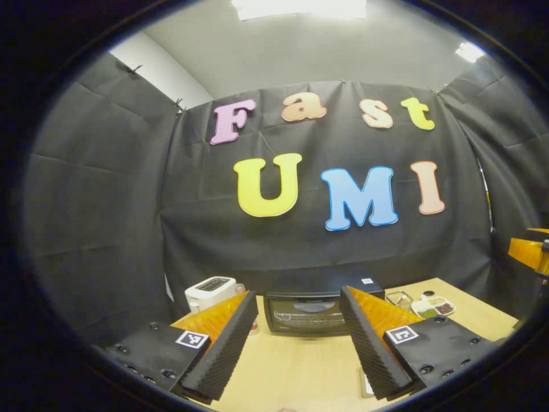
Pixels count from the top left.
Q1. quick check: point 433,262 or point 278,75 closer to cam?
A1. point 433,262

Q2. Need depth of point 202,248 from the camera. In inches, please. Just the number.
A2. 37.4

Q3. From this vantage point, how far off is point 228,290, in inches? Just the number.
A3. 25.7

Q4. Tell me how far into the scene point 283,316 sits, measured from the camera. In inches, please. Just the number.
A4. 18.0

Q5. Please report the distance between the lens and point 238,219. In inches, please. Just the number.
A5. 36.4

Q6. distance camera point 384,322
In inches, please. Just the number.
A6. 3.0

Q7. How far does point 384,322 sit from point 278,75, in inches? Just the number.
A7. 102.8

